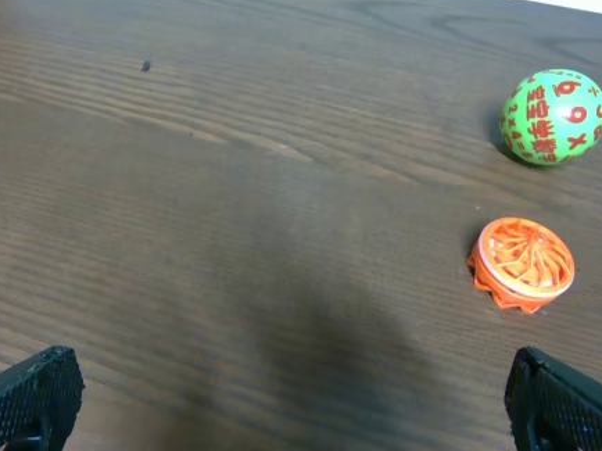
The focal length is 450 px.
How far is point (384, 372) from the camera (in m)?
0.22
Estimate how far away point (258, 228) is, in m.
0.27
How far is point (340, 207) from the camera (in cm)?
28.9
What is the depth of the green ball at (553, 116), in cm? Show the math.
Real span: about 6.1 cm
Opposite edges: (520, 83), (585, 149)
Apparent span = sqrt((585 - 520)^2 + (149 - 83)^2) = 93 px
Depth = focal length * real span / apparent span = 450 * 6.1 / 93 = 29.5 cm
